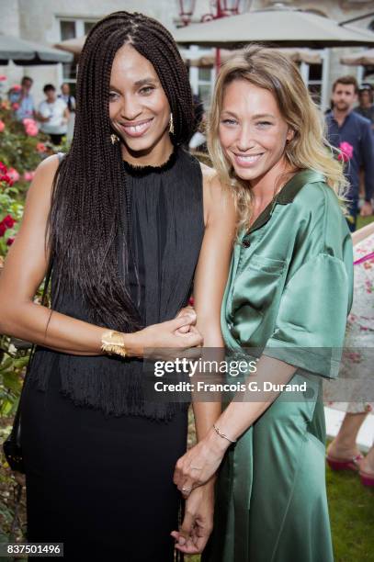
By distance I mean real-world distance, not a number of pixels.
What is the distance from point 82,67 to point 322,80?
1819 cm

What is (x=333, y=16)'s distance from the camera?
59.8 feet

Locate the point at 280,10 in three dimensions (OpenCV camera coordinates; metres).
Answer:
(1.27, -3.67, 8.23)

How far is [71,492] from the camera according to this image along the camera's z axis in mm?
1656

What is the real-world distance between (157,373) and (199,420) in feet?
0.61

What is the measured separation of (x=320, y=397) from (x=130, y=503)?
0.62m

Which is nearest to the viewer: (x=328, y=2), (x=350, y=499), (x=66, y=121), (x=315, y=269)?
(x=315, y=269)

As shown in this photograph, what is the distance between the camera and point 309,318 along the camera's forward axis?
1.52 meters

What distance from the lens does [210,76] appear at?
18469mm

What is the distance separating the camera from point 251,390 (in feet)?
5.24

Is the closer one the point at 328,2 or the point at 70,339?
the point at 70,339

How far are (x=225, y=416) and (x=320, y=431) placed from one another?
341 millimetres

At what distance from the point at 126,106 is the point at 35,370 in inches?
29.6

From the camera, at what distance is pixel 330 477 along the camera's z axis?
11.5ft

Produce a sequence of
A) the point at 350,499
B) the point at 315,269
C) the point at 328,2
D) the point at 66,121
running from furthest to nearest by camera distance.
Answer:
the point at 328,2 → the point at 66,121 → the point at 350,499 → the point at 315,269

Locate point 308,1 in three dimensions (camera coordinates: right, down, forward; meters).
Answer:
(3.59, -8.29, 17.98)

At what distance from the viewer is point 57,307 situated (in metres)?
1.63

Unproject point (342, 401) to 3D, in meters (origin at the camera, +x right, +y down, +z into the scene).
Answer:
(0.93, 0.72, 3.62)

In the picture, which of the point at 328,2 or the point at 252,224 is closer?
the point at 252,224

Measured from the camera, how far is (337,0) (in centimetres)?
1795

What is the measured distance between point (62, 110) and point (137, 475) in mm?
11380

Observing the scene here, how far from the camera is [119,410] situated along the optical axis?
162 centimetres

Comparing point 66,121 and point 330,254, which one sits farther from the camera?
point 66,121
